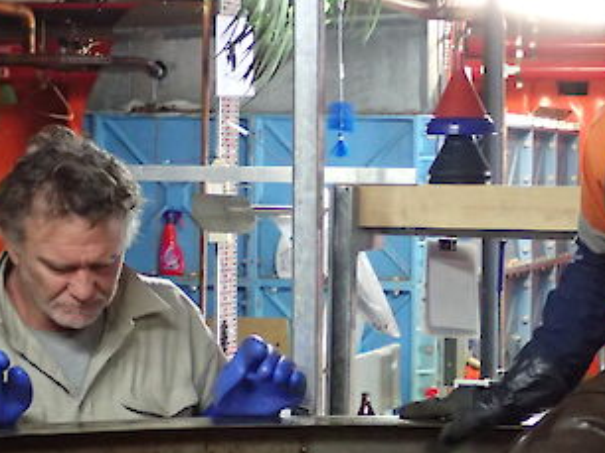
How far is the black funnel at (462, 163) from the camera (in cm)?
394.9
